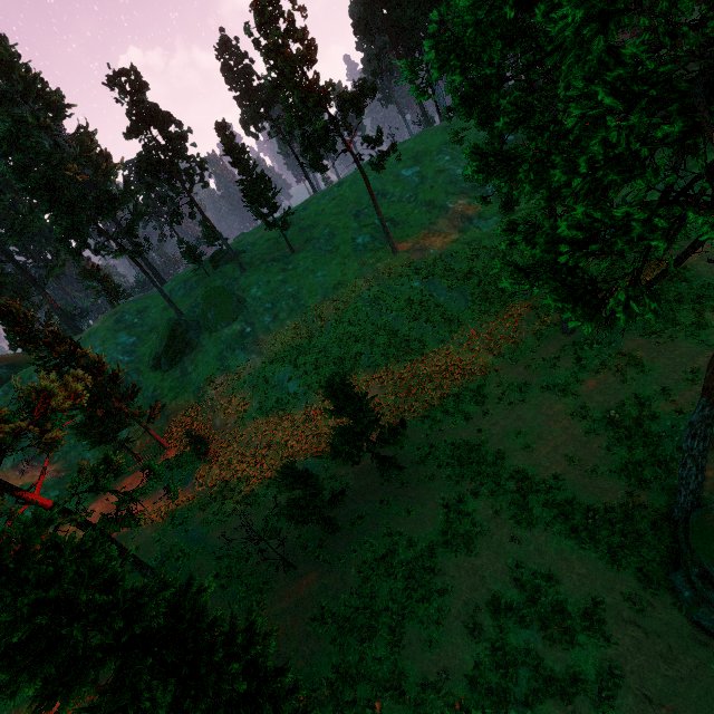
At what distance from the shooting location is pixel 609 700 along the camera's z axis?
12.6 meters

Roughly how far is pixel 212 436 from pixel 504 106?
31.8m

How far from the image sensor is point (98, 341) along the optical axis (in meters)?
48.4

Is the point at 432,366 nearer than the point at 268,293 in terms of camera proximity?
Yes

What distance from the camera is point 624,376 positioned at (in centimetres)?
2130

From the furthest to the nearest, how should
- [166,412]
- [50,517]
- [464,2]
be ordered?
[166,412] → [50,517] → [464,2]

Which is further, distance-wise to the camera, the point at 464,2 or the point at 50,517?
the point at 50,517

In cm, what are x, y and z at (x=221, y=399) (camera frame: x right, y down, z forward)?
(-1332, 422, 3509)

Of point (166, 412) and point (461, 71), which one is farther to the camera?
point (166, 412)

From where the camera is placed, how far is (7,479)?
116 ft

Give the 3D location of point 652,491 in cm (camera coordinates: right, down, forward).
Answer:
(1404, 640, 1698)

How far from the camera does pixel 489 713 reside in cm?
1343

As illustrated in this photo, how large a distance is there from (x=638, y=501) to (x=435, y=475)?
33.3 feet

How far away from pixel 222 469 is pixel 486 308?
85.1 ft

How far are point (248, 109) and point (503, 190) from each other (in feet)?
205

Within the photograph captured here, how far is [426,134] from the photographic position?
2144 inches

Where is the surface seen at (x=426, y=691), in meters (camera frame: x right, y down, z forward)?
(2.85, 13.67, 14.61)

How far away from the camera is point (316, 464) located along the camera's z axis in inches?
1056

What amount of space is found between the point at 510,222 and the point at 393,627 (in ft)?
59.0

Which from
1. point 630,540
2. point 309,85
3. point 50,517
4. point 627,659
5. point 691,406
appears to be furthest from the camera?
point 309,85

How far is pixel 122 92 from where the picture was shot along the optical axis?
38.4 m

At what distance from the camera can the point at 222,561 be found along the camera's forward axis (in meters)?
22.6

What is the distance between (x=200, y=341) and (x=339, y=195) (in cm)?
3063
